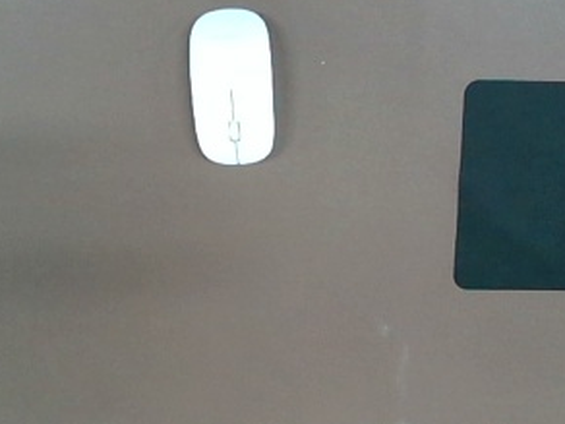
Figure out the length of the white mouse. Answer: 110 millimeters
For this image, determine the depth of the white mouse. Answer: 526 millimeters
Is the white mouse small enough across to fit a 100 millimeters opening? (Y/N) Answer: Y
